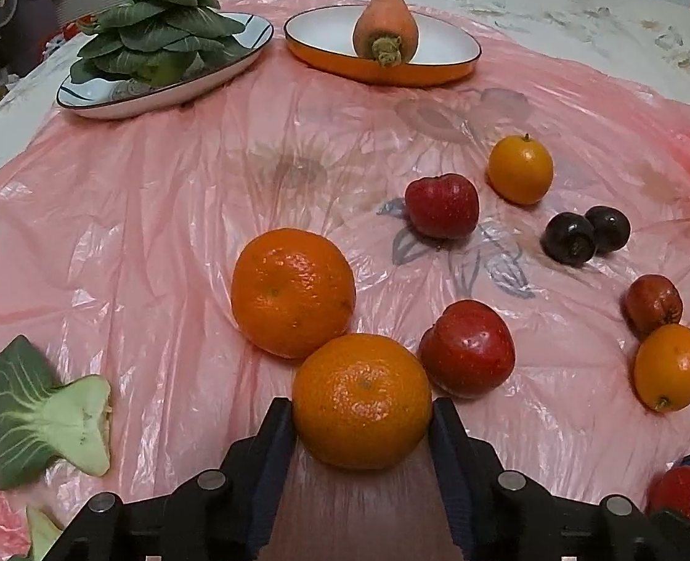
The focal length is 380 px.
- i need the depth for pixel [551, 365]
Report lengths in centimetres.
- 13.2 centimeters
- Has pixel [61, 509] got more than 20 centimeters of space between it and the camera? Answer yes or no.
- no
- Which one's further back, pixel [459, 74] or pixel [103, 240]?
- pixel [459, 74]
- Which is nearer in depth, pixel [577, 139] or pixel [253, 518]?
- pixel [253, 518]
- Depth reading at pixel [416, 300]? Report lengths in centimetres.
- 14.7 centimeters
